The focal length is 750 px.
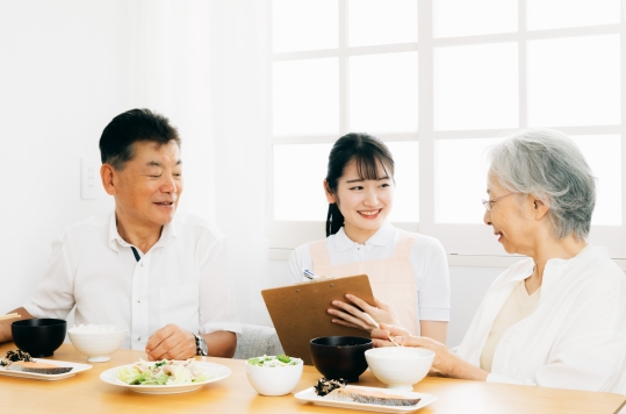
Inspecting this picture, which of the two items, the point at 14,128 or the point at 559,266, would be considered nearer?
the point at 559,266

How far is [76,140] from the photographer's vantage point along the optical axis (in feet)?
9.20

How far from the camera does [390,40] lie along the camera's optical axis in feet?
9.90

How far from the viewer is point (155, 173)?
2332 millimetres

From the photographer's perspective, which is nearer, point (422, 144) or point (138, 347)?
point (138, 347)

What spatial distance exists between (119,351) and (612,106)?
6.09 ft

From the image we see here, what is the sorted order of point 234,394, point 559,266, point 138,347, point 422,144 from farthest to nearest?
point 422,144
point 138,347
point 559,266
point 234,394

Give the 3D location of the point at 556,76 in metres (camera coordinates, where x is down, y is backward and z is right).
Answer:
(-0.47, -2.73, 0.88)

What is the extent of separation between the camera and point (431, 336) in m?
2.52

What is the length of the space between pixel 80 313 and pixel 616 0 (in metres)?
2.10

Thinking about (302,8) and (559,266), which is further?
(302,8)

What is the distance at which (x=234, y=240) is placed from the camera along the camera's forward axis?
9.93ft

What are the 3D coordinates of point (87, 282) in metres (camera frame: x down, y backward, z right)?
(0.23, -2.33, -0.70)

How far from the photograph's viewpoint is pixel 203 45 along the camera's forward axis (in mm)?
3101

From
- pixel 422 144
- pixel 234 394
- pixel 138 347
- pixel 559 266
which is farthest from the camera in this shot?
pixel 422 144

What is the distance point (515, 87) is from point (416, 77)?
1.28 feet

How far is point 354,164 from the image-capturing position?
2579 millimetres

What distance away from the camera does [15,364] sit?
5.58 feet

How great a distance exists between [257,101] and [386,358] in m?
1.75

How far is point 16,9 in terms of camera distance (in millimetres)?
2545

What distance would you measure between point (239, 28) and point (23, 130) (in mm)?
968

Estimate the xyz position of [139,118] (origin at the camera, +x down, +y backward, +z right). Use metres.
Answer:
(-0.28, -2.35, -0.54)

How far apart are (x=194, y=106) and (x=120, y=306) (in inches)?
40.8
